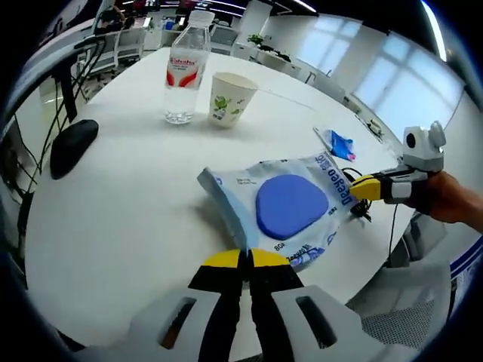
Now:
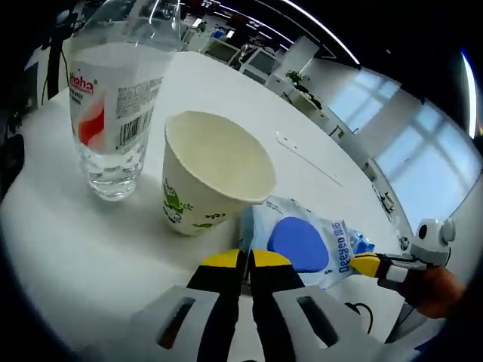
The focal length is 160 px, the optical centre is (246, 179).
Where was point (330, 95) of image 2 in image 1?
[295, 46]
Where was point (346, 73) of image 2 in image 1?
[305, 23]
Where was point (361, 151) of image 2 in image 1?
[339, 90]
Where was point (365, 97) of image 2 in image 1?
[330, 40]
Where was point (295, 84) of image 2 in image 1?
[259, 46]
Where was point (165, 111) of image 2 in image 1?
hidden
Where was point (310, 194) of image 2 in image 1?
[289, 113]
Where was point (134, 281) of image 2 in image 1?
[209, 148]
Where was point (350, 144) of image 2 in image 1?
[327, 85]
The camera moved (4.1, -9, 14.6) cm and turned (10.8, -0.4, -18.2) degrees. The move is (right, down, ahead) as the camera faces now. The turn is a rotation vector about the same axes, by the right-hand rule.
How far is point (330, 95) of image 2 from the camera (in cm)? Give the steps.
Same point in image 1: (295, 46)
Lens distortion: too large to triangulate
Depth by eye ≈ 348.2 cm
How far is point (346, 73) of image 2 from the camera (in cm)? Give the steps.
Same point in image 1: (305, 23)
Lens distortion: too large to triangulate
Depth by eye ≈ 313.4 cm
